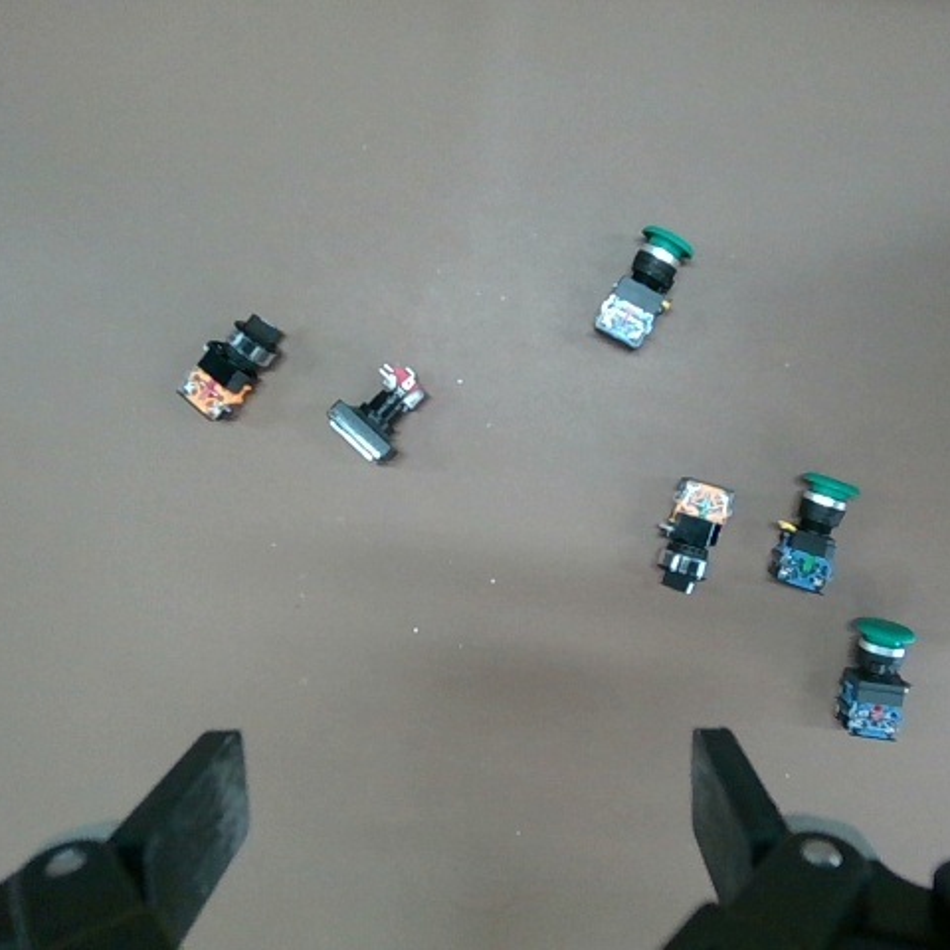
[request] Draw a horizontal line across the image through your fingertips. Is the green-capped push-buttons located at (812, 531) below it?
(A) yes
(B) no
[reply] B
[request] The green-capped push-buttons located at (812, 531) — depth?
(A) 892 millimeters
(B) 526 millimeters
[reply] B
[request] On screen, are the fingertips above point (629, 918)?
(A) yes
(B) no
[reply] A
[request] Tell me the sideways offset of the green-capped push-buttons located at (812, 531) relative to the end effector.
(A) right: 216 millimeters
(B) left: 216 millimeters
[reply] A
